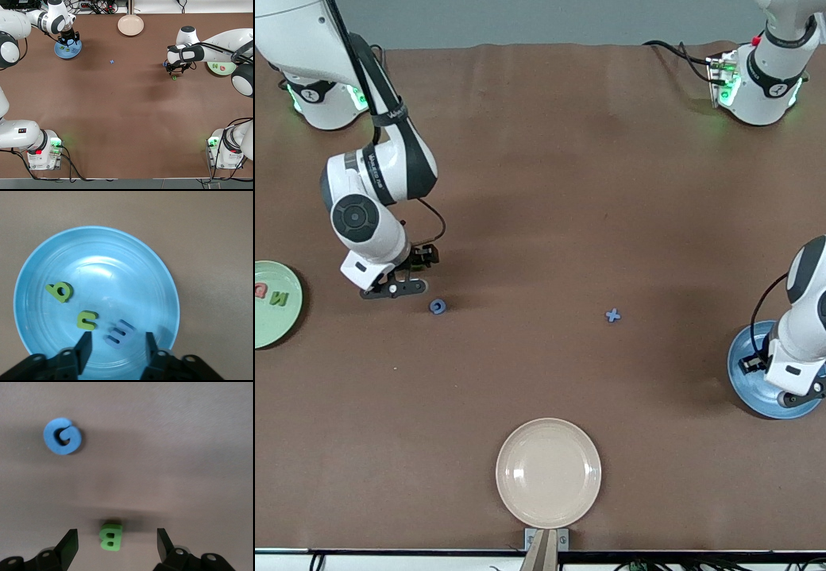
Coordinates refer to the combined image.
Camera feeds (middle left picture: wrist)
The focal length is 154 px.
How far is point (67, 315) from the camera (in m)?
0.200
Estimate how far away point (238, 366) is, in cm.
19.6
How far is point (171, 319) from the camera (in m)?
0.174
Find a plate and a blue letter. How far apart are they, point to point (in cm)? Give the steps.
Plate: pixel (118, 258), depth ≈ 18.1 cm
Blue letter: pixel (120, 333), depth ≈ 19.3 cm
Offset in the image plane ≈ 9.3 cm
Depth offset = 19.3 - 18.1 = 1.2 cm
Straight-line distance = √(offset in the image plane² + depth offset²) = √(9.3² + 1.2²) = 9.4 cm
